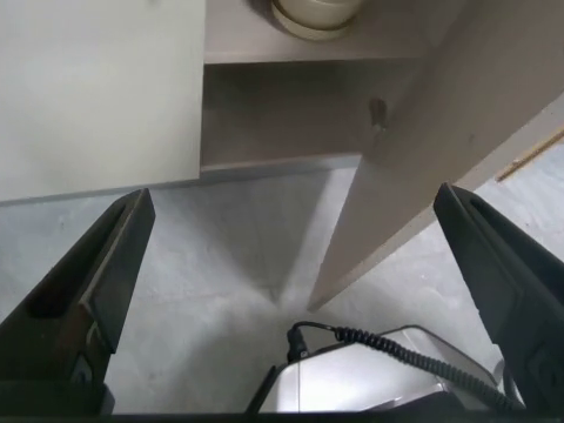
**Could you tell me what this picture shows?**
Between two dark gripper fingers, an open cabinet with a round cream-coloured object on its shelf stands over a pale grey floor, with a silvery device and its cord at the bottom.

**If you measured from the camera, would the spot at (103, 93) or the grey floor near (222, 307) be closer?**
The spot at (103, 93).

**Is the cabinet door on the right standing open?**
Yes, it is swung open.

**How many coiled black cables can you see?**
Just one.

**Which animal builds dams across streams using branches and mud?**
The beaver.

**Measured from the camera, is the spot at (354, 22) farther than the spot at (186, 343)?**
No.

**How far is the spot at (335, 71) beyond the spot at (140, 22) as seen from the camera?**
Roughly 52.6 cm.

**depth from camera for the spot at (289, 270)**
Roughly 85.7 cm.

